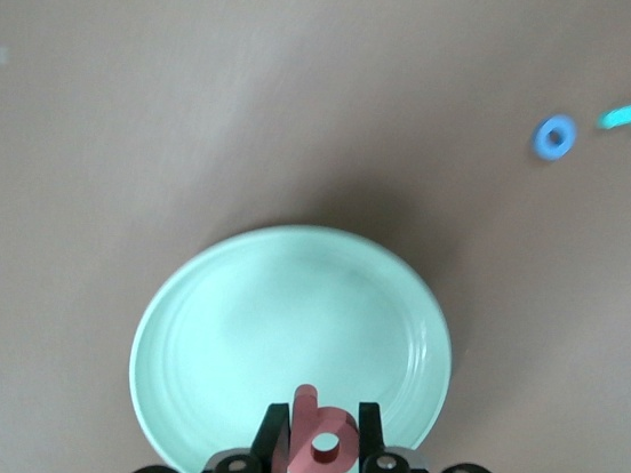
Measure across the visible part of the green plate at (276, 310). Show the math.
True size ≈ 18.9 cm
Edge pixels: (129, 366), (444, 323)
Size in the image = √((444 - 129)² + (366 - 323)²) = 318 px
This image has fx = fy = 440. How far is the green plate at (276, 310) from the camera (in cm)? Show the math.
Distance = focal length × true size / size in the image = 440 × 18.9 / 318 = 26.2 cm
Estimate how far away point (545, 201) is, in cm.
29.2
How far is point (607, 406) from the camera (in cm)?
34.9
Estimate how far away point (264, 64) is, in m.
0.244
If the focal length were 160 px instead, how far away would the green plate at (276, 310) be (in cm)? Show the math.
Distance = focal length × true size / size in the image = 160 × 18.9 / 318 = 9.5 cm
